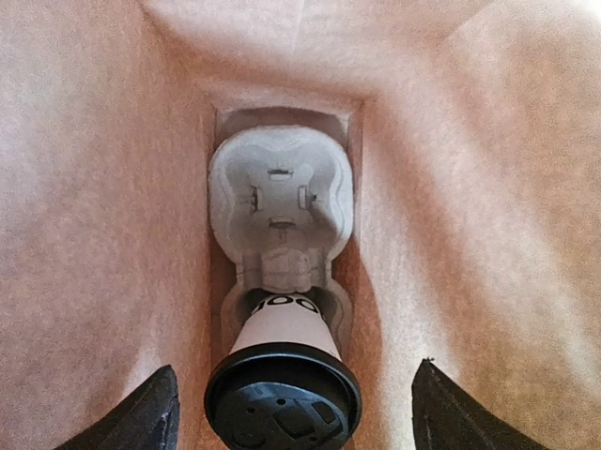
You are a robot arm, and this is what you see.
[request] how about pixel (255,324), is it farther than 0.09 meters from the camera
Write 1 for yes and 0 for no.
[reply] 1
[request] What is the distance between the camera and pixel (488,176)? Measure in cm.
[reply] 9.4 centimeters
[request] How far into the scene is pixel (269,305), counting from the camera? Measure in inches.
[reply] 8.4 inches
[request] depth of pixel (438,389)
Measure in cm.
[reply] 7.5 centimeters
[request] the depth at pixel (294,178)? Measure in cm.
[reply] 22.9 centimeters
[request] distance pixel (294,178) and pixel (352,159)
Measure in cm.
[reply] 4.5 centimeters
